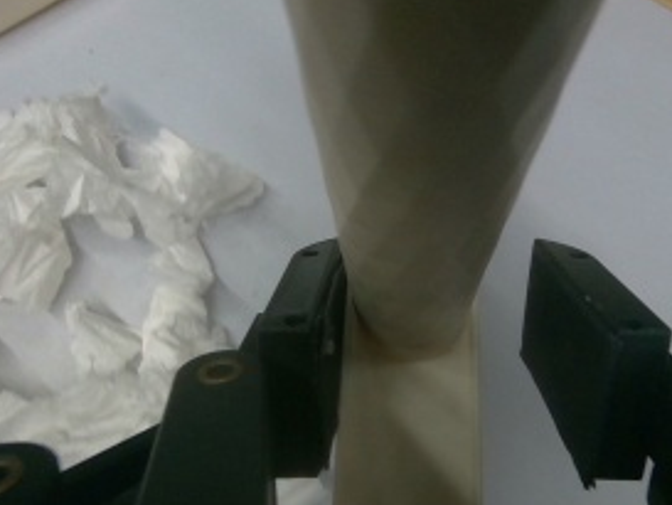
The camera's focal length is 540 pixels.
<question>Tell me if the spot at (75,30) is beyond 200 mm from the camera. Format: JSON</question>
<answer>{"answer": true}</answer>
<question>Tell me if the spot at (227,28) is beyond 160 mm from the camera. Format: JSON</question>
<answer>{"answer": true}</answer>
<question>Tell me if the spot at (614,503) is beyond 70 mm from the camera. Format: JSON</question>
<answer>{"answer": true}</answer>
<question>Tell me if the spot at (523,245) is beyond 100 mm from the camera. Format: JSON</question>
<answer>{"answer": true}</answer>
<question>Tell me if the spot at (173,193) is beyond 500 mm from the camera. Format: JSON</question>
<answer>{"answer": false}</answer>
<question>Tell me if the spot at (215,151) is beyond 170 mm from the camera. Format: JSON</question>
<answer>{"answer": true}</answer>
